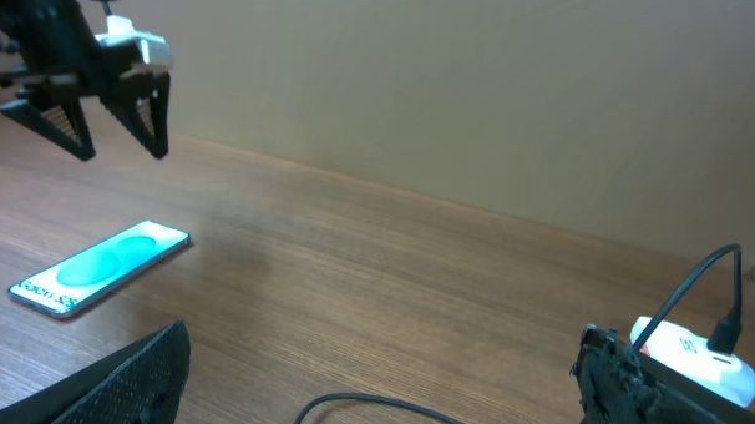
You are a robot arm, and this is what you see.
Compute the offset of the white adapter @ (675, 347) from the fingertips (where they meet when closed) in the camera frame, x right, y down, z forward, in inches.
(8.7, 3.1, 8.3)
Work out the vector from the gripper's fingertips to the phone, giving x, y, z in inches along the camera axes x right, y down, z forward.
(-10.9, 1.6, 10.2)
